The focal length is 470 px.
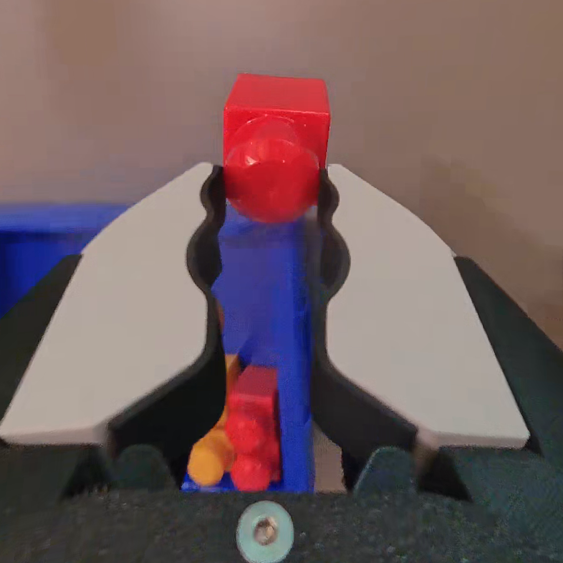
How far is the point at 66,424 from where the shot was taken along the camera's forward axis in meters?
0.066

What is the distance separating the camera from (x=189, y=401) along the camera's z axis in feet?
0.240

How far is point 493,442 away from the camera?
67mm

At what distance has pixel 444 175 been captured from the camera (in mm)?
283

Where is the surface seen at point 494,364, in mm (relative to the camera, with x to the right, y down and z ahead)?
(32, 11, 76)

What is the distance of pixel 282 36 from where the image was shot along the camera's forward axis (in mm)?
274

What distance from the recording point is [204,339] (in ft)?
0.254

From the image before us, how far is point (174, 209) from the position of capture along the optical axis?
0.104 metres

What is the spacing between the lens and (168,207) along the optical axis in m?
0.104

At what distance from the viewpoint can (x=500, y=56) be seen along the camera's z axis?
9.87 inches

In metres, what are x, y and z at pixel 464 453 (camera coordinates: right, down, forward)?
(0.023, 0.021, 0.066)

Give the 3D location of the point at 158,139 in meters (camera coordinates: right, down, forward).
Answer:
(-0.088, -0.104, 0.322)
